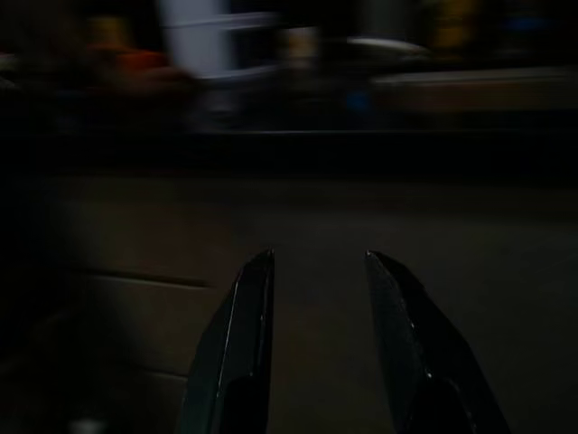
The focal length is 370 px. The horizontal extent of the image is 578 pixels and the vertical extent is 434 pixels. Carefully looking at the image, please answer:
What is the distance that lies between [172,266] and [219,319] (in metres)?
0.480

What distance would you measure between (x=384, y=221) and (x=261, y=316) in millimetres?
342

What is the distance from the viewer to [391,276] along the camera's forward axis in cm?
9.1

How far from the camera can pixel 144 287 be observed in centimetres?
57.1

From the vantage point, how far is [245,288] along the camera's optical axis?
0.277 ft

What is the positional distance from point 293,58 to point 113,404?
915 millimetres

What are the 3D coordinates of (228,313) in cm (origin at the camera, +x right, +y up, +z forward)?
(-1.3, -2.1, 7.8)

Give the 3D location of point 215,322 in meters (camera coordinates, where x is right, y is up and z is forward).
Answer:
(-0.016, -0.023, 0.078)

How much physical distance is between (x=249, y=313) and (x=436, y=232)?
0.356 meters

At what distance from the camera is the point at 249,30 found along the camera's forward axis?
0.787 m

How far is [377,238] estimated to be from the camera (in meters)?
0.411

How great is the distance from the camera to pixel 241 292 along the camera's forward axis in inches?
3.27

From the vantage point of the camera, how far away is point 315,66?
86.5 cm

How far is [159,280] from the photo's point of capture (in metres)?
0.553

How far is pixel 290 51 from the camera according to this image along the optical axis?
2.879 ft

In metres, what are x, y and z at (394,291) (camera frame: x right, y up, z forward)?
(0.025, -0.019, 0.087)
